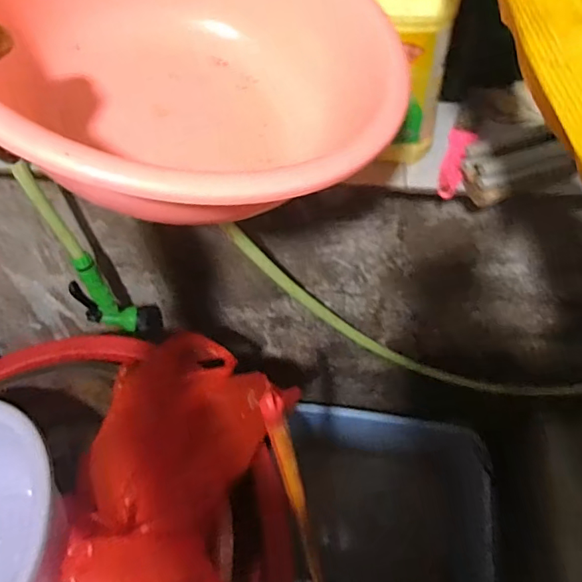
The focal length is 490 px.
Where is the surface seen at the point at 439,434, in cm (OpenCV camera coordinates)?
(37.7, 35.5, 128.6)

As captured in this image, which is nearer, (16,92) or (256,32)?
(16,92)

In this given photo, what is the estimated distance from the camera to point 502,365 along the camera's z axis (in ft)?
3.534

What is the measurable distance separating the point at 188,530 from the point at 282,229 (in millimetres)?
474

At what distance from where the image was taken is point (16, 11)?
16.09 inches

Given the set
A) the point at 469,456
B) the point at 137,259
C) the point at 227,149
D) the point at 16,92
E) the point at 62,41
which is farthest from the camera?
the point at 469,456

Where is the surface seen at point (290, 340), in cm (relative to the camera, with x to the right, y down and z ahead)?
(0.0, 10.5, 113.2)

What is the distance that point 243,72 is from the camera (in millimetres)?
524

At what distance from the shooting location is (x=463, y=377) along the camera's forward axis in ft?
3.682

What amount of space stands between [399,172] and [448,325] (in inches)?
19.00

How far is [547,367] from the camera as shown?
103.5cm

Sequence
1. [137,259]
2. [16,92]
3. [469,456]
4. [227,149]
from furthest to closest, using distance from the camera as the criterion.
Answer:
[469,456]
[137,259]
[227,149]
[16,92]

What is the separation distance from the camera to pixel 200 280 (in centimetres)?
104.8

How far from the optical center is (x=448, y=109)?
691 mm

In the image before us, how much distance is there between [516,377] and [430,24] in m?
0.836

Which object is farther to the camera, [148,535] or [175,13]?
[148,535]

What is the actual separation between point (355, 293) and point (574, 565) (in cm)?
82.0

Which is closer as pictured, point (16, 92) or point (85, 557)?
point (16, 92)

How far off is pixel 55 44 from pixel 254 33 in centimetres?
19.7

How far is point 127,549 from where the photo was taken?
60.7 centimetres

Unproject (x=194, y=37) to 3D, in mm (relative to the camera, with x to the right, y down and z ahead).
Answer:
(-101, -270, 499)

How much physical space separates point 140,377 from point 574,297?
29.46 inches

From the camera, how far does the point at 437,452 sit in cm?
130.0
